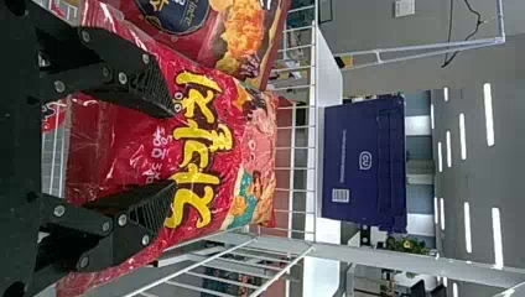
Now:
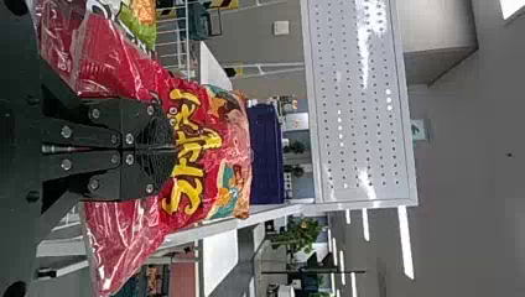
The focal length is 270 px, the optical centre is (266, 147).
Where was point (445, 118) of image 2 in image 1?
out of view
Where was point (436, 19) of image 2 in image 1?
out of view
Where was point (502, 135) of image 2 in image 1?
out of view
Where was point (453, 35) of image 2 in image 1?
out of view
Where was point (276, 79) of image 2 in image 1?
[395, 71]
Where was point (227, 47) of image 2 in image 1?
[337, 36]
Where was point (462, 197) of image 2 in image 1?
out of view
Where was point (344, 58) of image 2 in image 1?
out of view
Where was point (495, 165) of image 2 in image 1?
out of view
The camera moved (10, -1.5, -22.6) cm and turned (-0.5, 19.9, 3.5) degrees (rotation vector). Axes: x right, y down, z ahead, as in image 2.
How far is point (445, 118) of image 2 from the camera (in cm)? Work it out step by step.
In image 1: out of view, so can't triangulate
Depth ≈ 259.4 cm
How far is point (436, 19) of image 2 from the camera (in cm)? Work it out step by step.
In image 1: out of view, so can't triangulate
Depth ≈ 215.2 cm
